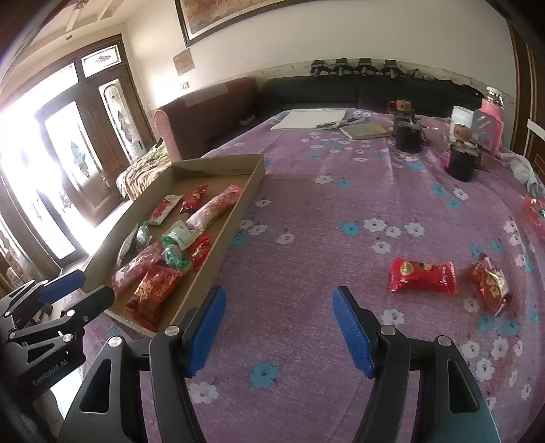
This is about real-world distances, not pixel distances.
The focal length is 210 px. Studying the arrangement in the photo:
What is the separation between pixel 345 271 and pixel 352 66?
1.621 metres

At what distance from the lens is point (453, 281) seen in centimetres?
14.0

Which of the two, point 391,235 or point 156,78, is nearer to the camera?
point 391,235

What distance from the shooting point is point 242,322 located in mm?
171

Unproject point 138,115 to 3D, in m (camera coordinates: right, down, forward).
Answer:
(-2.173, -1.852, 2.322)

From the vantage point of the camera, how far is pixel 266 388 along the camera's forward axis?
0.125m

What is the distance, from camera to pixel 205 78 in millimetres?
1763

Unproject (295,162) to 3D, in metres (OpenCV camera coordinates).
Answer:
(0.030, -0.129, 0.360)

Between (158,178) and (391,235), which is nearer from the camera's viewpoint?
(391,235)

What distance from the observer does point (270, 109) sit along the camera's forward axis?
1493 mm

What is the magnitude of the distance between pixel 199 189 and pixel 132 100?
3.409 m

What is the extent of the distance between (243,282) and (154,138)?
358.0 centimetres

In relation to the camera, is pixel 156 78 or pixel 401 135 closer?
pixel 401 135

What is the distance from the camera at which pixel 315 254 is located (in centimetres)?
21.1

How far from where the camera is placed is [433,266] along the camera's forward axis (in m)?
0.152

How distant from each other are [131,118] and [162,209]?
3.310m

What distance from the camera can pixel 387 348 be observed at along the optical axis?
6.3 cm
